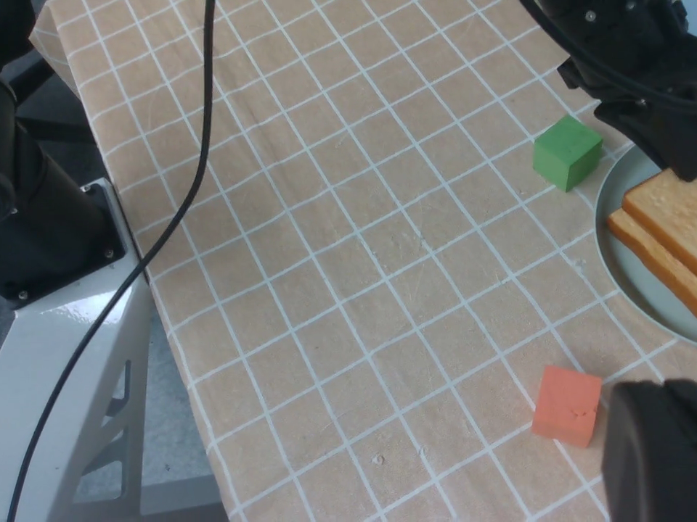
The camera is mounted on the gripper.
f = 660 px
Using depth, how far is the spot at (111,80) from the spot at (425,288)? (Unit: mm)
382 mm or so.

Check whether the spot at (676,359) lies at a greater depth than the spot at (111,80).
no

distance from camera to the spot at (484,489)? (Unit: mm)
It's roughly 404 mm from the lens.

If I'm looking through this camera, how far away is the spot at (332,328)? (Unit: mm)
Approximately 479 mm.

